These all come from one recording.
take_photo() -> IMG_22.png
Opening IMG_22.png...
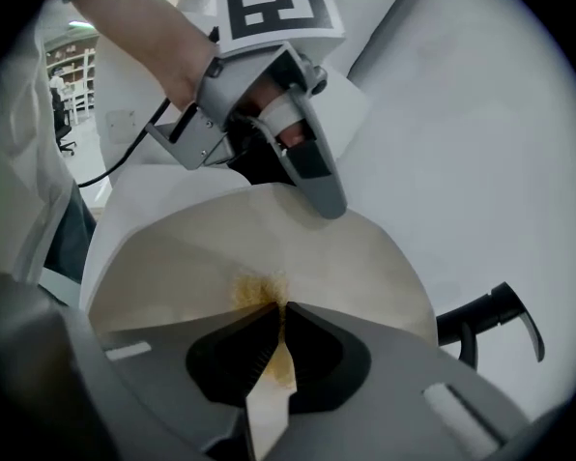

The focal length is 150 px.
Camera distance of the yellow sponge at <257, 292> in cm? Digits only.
11.3

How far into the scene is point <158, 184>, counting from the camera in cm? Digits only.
16.8

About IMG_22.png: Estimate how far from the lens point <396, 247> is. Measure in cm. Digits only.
14.0

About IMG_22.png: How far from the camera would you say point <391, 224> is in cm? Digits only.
25.1

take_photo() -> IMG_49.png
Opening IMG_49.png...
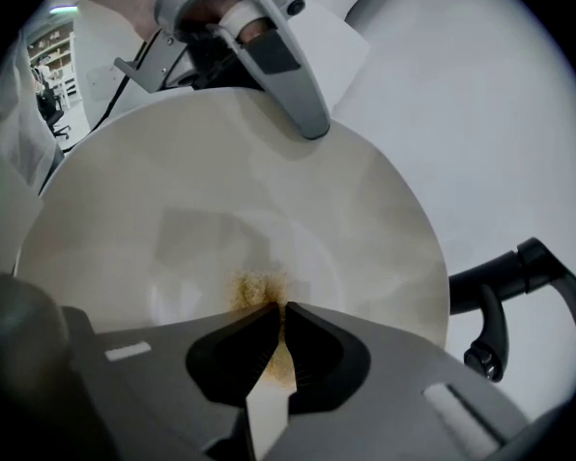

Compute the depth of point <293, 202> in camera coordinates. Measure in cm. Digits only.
13.3

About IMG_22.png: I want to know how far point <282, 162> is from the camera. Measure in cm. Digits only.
9.2

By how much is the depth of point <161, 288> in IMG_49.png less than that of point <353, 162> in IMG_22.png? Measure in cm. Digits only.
18.2

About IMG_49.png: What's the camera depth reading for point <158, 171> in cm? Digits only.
12.1

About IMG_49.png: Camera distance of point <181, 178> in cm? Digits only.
12.5

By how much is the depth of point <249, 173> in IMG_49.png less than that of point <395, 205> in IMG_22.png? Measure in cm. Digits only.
11.6

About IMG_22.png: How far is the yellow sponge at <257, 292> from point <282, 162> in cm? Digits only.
10.1

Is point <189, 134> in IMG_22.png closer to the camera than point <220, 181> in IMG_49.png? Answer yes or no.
Yes

